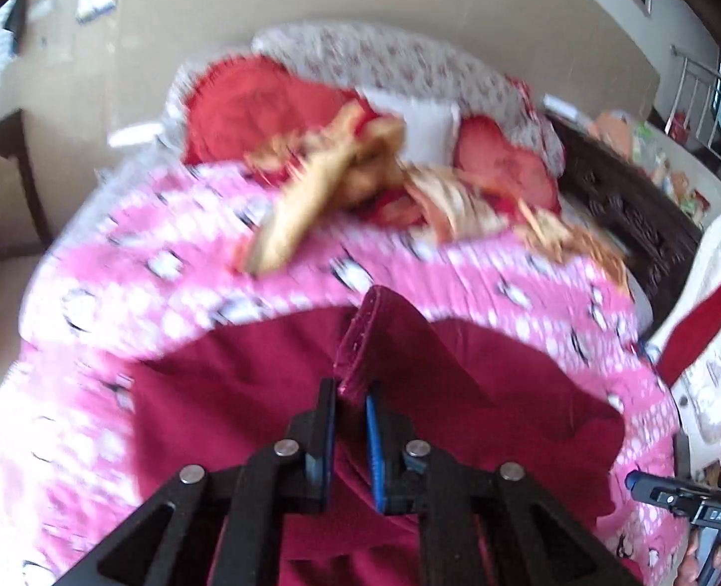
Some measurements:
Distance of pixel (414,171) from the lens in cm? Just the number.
35.9

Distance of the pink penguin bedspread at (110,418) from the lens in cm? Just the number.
15.4

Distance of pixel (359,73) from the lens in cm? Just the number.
66.8

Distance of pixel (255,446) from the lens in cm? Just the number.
15.7

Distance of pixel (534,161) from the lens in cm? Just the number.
78.6

